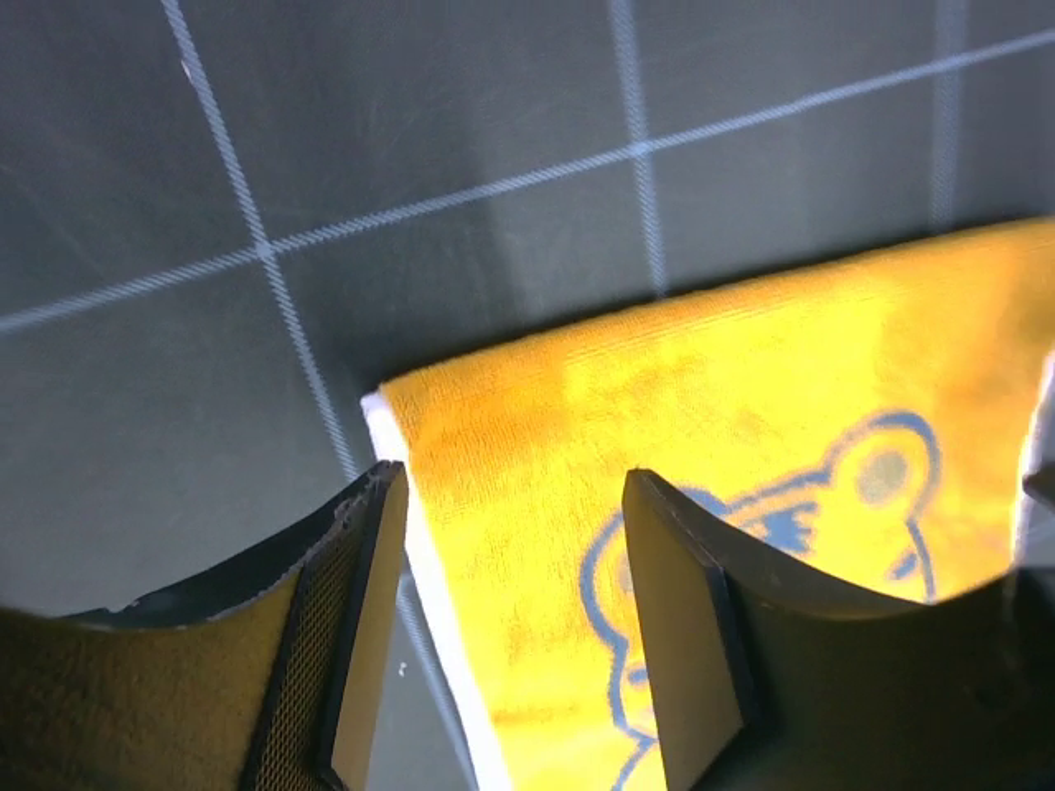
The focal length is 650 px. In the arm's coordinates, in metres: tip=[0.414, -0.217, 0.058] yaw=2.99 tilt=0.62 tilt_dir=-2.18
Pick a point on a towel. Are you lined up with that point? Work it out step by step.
Towel: pixel (841, 407)
Going straight down, the gripper lands at: (473, 420)
Offset right in the picture ≈ 0.131 m
Offset up in the picture ≈ -0.009 m (measured parallel to the ground, though from here the point appears above the landing spot)
Picture right, in the arm's axes = (cos(yaw), sin(yaw)) = (cos(2.99), sin(2.99)) = (-0.989, 0.151)
Picture up, in the arm's axes = (-sin(yaw), cos(yaw)) = (-0.151, -0.989)
Move = offset right × picture right + offset up × picture up = 0.131 × (-0.989, 0.151) + (-0.009) × (-0.151, -0.989) = (-0.128, 0.029) m
Goal = tip + move = (0.414, -0.217) + (-0.128, 0.029) = (0.286, -0.188) m
Distance to move = √((-0.128)² + 0.029²) = 0.131 m
Lined up (within 0.02 m)? 0.131 ≥ 0.02, so no
